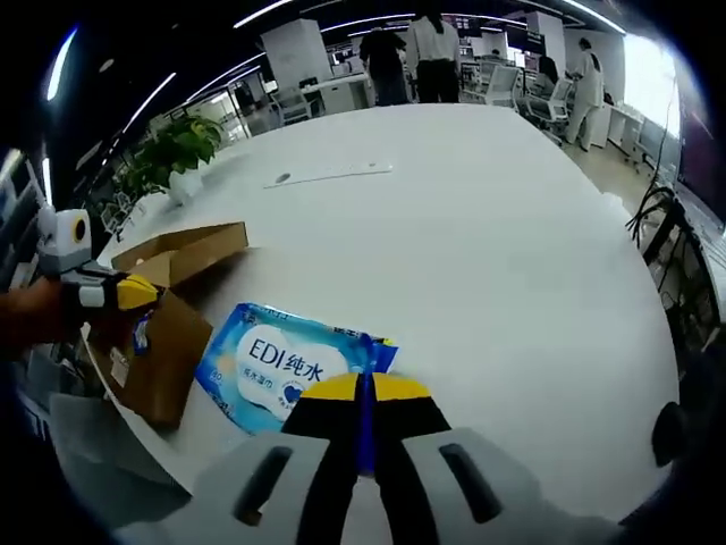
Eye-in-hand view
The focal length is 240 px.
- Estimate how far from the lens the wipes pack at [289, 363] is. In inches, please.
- 7.1 in
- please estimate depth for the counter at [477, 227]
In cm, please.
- 28.6 cm
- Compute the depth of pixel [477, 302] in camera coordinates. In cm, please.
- 22.2 cm
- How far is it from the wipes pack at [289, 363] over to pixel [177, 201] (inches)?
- 32.9 in
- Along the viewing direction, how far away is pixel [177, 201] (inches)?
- 25.5 in
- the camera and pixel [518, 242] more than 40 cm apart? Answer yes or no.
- No
